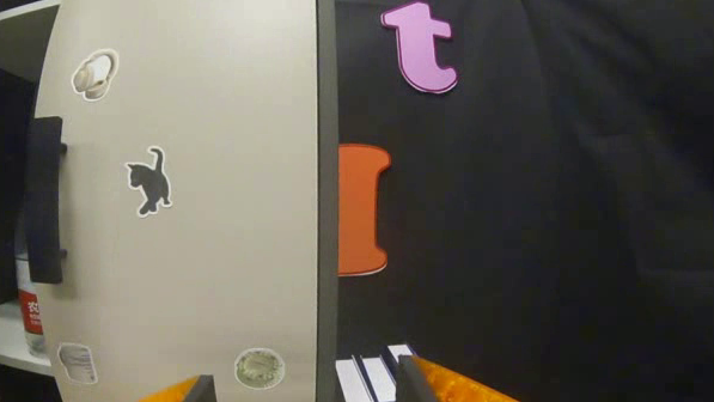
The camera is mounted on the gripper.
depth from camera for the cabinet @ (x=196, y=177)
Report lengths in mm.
279
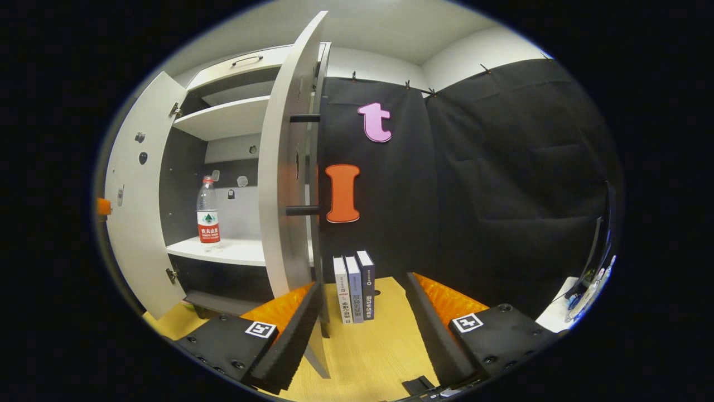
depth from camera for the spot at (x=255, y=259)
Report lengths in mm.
351
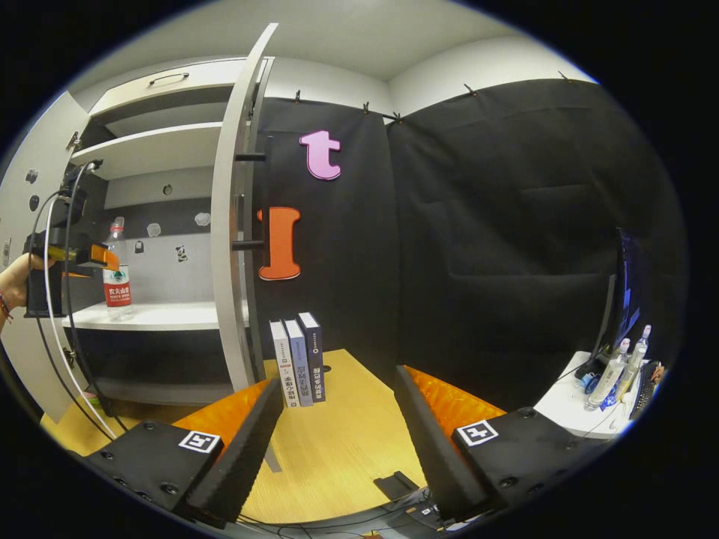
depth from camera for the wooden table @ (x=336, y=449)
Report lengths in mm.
405
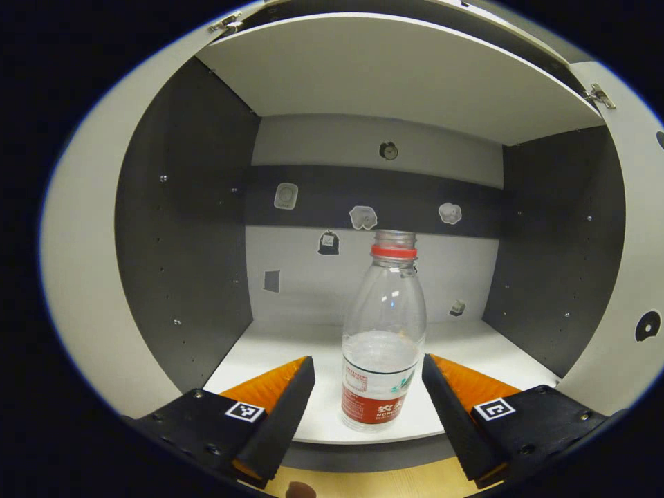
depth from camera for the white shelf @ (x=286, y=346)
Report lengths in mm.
326
